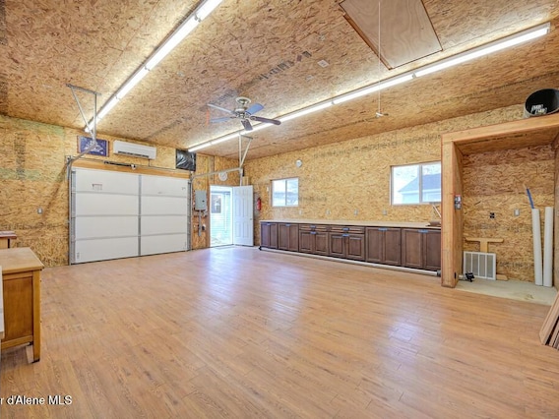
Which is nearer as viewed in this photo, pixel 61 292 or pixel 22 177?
pixel 61 292

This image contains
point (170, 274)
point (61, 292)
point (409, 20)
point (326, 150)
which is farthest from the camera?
point (326, 150)

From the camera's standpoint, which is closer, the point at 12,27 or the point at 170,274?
the point at 12,27

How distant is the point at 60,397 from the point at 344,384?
204 centimetres

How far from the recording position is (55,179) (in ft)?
20.5

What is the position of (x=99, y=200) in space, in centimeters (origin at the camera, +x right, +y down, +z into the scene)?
(-466, -24, 685)

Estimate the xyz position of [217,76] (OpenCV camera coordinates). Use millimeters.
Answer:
(-902, -1928, 3790)

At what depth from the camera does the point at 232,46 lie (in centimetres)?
313

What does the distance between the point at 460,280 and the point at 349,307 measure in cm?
277

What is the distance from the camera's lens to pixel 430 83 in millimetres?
3920

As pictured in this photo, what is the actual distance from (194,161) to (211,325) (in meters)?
6.88

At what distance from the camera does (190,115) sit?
543 cm

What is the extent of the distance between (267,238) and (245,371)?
630 cm

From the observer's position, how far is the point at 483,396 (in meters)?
1.80

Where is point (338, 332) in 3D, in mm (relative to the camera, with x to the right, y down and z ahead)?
(622, 1311, 2758)

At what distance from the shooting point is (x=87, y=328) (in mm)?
2948

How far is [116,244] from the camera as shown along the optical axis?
279 inches

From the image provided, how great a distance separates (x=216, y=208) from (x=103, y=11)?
905 centimetres

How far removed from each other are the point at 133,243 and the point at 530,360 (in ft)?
26.8

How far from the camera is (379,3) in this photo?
2.44 metres

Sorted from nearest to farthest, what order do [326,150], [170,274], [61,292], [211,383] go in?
[211,383]
[61,292]
[170,274]
[326,150]

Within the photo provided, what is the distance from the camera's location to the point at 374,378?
2012 mm
